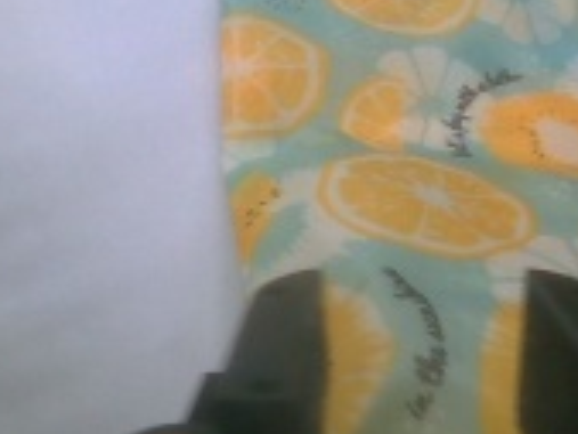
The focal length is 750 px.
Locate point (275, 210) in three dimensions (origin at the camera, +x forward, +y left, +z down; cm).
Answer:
(18.1, 0.3, -0.1)

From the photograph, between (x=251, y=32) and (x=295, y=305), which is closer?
(x=295, y=305)

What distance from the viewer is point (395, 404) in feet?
0.382

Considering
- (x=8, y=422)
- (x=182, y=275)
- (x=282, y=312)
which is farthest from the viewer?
(x=182, y=275)

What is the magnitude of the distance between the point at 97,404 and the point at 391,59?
0.134m

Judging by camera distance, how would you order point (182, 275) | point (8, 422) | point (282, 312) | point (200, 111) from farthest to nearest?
1. point (200, 111)
2. point (182, 275)
3. point (8, 422)
4. point (282, 312)

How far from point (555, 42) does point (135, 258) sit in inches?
6.14

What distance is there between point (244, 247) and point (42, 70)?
0.092m

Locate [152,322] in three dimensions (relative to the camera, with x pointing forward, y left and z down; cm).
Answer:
(17.9, 3.2, 2.6)

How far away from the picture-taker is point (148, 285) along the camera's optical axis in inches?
7.29

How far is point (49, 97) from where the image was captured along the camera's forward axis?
0.723 ft

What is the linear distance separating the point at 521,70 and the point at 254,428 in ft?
0.637

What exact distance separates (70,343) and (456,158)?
11.1 centimetres

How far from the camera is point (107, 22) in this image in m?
0.241

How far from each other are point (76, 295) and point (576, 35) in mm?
182

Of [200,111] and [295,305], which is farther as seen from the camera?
[200,111]

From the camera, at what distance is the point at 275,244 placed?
0.171 m

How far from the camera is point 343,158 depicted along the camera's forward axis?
19.7cm

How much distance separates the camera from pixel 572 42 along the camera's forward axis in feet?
0.814

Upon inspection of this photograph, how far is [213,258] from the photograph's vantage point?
0.628 ft

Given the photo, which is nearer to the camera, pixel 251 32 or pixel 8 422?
pixel 8 422

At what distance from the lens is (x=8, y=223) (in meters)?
0.194

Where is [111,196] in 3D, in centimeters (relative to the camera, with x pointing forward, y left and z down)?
(20.1, 4.6, -0.5)
